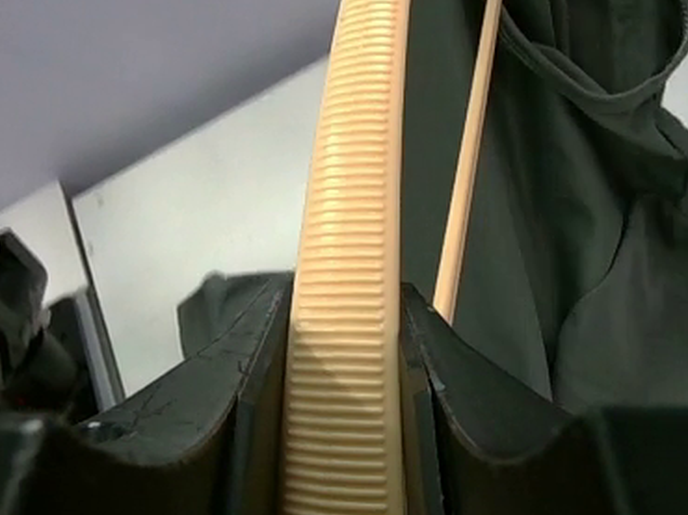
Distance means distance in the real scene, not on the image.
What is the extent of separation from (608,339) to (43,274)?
38.1 cm

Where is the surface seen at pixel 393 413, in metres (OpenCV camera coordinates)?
(0.007, 0.022, 0.105)

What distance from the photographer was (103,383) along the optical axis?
0.566m

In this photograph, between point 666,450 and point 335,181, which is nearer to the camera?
point 666,450

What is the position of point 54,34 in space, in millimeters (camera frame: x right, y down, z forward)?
(-281, -216, 690)

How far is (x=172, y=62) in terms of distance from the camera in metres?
0.759

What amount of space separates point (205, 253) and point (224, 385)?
560mm

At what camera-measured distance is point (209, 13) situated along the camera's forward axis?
0.746m

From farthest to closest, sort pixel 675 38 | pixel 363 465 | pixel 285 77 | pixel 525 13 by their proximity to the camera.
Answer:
pixel 285 77
pixel 675 38
pixel 525 13
pixel 363 465

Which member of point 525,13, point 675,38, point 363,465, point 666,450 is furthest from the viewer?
point 675,38

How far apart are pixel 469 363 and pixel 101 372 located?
0.522 meters

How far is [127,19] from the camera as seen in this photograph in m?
0.712

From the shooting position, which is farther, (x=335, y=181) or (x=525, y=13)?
(x=525, y=13)

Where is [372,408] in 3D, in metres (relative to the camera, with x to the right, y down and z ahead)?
(0.004, 0.021, 0.105)

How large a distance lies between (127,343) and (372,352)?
0.525 m

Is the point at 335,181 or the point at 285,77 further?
the point at 285,77

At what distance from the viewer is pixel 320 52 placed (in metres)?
0.830

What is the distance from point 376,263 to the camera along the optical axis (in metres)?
0.112

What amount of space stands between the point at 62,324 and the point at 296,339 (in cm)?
56.4

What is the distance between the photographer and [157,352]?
581 mm

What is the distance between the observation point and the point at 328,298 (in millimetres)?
111

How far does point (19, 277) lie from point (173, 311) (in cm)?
14.0

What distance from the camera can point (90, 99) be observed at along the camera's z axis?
2.445 ft
